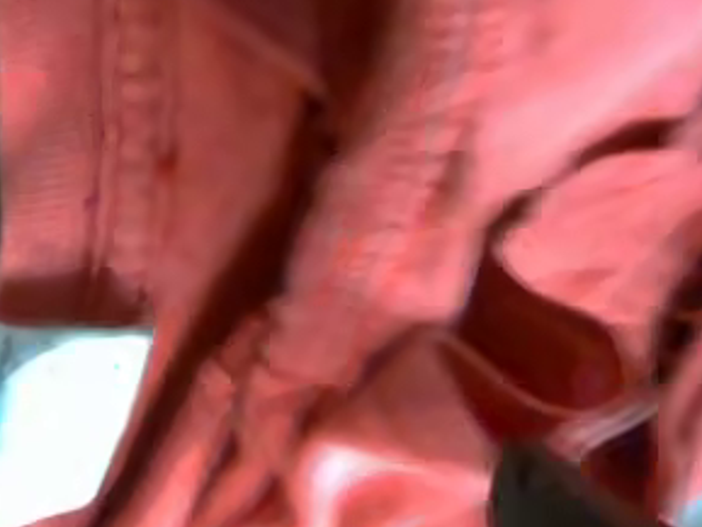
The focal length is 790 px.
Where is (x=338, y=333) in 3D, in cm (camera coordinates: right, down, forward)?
(-0.2, 1.0, 12.0)

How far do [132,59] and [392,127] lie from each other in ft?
0.114

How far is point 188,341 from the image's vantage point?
0.126 meters

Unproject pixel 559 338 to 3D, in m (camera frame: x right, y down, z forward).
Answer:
(0.045, 0.016, 0.191)

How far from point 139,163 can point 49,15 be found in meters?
0.024

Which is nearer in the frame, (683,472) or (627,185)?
(627,185)

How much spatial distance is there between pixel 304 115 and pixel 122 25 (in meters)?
0.032

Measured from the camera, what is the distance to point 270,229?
0.124 metres

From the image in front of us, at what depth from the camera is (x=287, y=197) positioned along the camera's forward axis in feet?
0.402

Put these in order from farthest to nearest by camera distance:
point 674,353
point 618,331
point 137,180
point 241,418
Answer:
point 674,353 → point 618,331 → point 241,418 → point 137,180

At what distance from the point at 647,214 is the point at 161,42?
0.384ft

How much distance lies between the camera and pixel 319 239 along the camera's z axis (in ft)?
0.354

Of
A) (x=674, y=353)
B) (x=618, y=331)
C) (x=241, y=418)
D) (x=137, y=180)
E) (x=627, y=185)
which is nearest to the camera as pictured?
(x=137, y=180)

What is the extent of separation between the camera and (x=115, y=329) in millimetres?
111

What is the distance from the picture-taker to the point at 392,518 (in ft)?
0.538

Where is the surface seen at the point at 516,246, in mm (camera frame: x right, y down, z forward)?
(30, -3, 155)

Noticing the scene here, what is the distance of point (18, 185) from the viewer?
9.9 centimetres

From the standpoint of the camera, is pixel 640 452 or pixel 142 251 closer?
pixel 142 251

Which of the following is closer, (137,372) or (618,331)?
(137,372)

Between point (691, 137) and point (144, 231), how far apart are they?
0.374 ft

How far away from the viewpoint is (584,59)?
110 millimetres

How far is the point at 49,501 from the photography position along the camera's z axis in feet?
0.378

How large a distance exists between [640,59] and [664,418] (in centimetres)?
13.6
